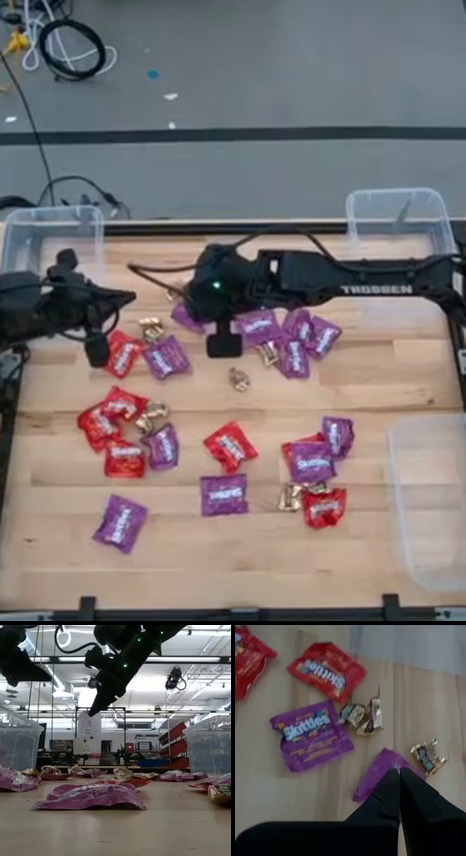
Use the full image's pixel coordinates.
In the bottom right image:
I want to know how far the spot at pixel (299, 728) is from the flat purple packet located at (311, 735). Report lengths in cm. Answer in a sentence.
The segment joining the spot at pixel (299, 728) and the flat purple packet located at (311, 735) has a length of 1.5 centimeters.
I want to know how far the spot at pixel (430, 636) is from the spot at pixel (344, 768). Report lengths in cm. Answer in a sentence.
The segment joining the spot at pixel (430, 636) and the spot at pixel (344, 768) has a length of 19.9 centimeters.
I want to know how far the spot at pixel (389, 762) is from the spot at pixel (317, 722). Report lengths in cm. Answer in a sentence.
The segment joining the spot at pixel (389, 762) and the spot at pixel (317, 722) has a length of 10.2 centimeters.
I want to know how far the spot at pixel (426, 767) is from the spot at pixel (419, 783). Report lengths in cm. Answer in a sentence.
The segment joining the spot at pixel (426, 767) and the spot at pixel (419, 783) has a length of 19.0 centimeters.
